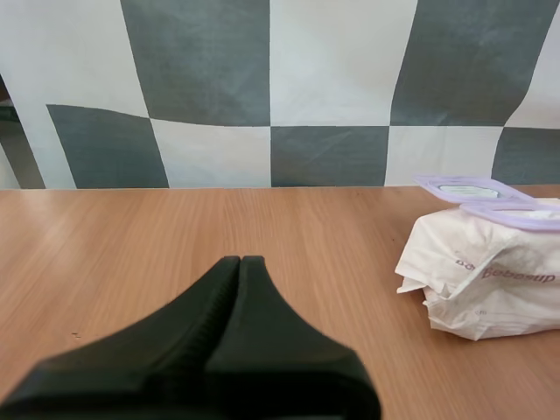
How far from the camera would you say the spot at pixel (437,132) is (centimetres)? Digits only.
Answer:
45.2
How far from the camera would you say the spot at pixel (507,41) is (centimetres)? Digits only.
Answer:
38.2
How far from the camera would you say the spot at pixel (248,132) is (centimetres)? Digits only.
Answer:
43.1
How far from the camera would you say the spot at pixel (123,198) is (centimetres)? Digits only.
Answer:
43.1
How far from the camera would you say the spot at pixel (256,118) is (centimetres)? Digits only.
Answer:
42.4
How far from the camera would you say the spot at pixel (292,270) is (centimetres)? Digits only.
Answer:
32.7
